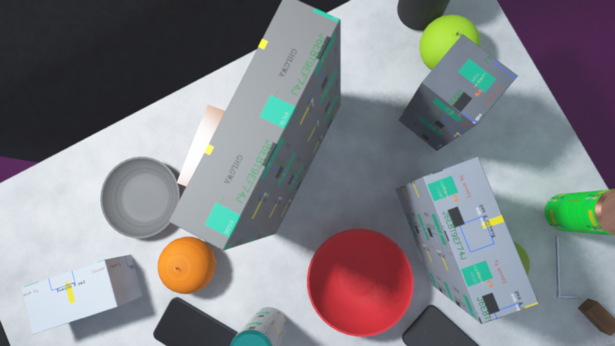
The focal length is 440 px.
1. Tell me the distance from the viewpoint to the box at pixel (267, 132). Report lengths in mm.
About 368 mm.
2. Tell me the distance from the viewpoint to the point at (79, 294). Report lengths in mm.
About 592 mm.
3. Tell me the distance from the viewpoint to the bowl at pixel (360, 282). Report lengths in mm.
About 637 mm.
